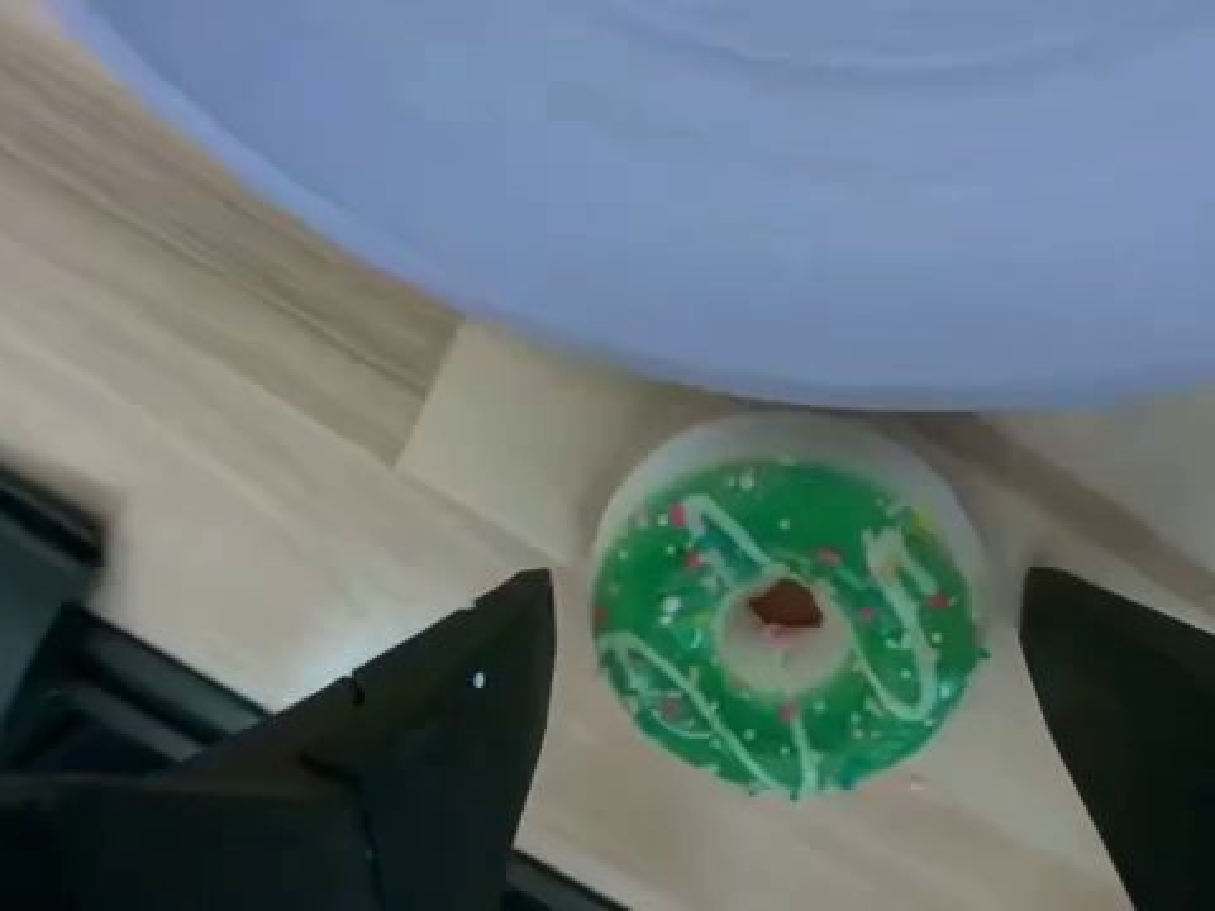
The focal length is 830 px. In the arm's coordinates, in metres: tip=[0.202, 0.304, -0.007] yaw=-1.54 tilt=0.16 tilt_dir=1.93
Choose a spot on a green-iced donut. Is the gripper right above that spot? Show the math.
Green-iced donut: at (796, 712)
Going straight down, the gripper lands at: (790, 601)
Gap right in the picture ≈ 0.002 m
Gap up in the picture ≈ -0.007 m
Picture right, in the arm's axes = (cos(yaw), sin(yaw)) = (cos(-1.54), sin(-1.54)) = (0.031, -1.000)
Picture up, in the arm's axes = (-sin(yaw), cos(yaw)) = (1.000, 0.031)
Move = gap right * picture right + gap up * picture up = 0.002 * (0.031, -1.000) + (-0.007) * (1.000, 0.031) = (-0.007, -0.002) m
Goal = tip + move = (0.202, 0.304) + (-0.007, -0.002) = (0.195, 0.302) m
Length of the move = sqrt((-0.007)^2 + (-0.002)^2) = 0.007 m
Lined up (within 0.02 m)? 0.007 < 0.02, so yes
